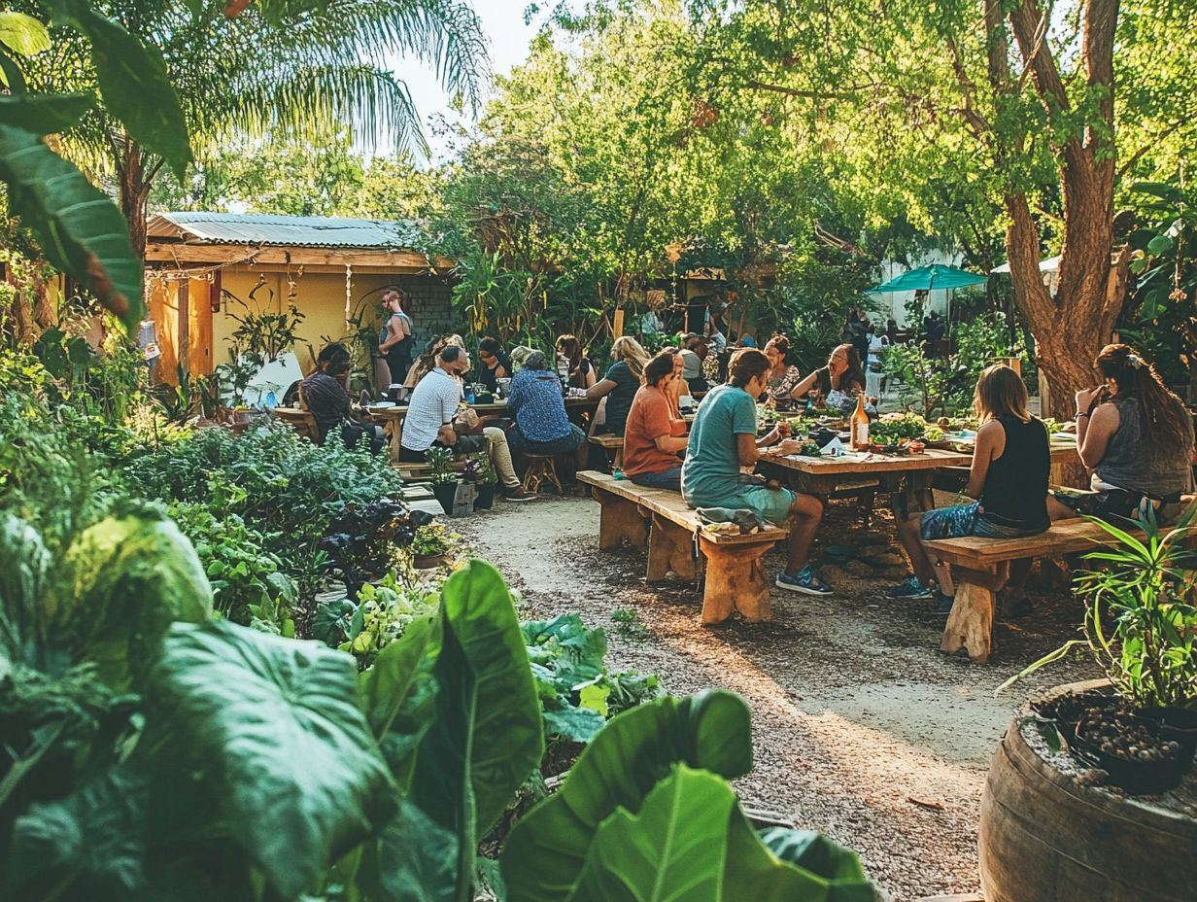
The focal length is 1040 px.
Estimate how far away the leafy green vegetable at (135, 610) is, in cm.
100.9
